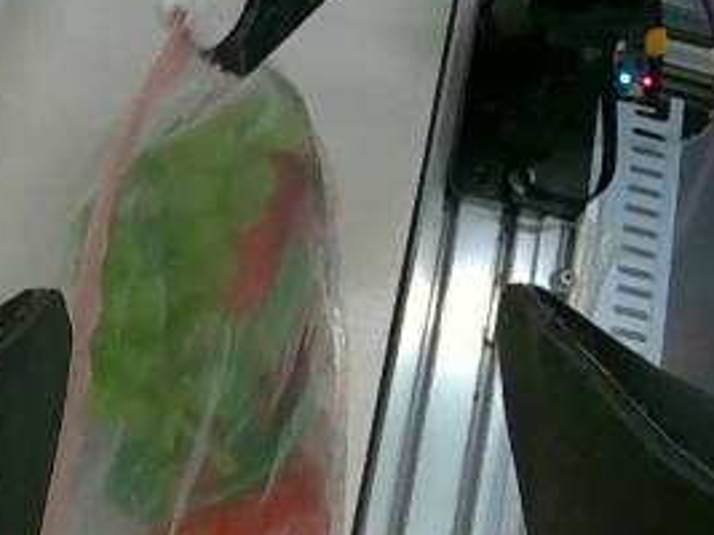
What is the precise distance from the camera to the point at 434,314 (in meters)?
0.51

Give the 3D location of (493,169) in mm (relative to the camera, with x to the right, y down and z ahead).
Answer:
(67, -49, 527)

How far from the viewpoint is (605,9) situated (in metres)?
0.44

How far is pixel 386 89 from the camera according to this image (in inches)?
21.15

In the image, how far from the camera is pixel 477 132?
0.53 meters

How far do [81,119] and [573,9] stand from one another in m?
0.24

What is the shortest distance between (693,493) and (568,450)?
36 millimetres

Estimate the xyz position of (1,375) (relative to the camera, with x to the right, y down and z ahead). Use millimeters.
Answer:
(-40, 12, 115)

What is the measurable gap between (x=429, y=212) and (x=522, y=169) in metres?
0.05

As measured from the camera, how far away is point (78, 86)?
0.51 meters

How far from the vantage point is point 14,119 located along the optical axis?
49.6 centimetres

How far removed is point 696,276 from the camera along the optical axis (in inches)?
21.32

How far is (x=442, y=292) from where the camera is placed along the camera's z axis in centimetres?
51.6

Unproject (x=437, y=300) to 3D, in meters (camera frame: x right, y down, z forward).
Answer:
(0.038, 0.015, 0.515)

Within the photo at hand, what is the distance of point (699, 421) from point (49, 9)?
477 millimetres

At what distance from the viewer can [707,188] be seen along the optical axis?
21.87 inches
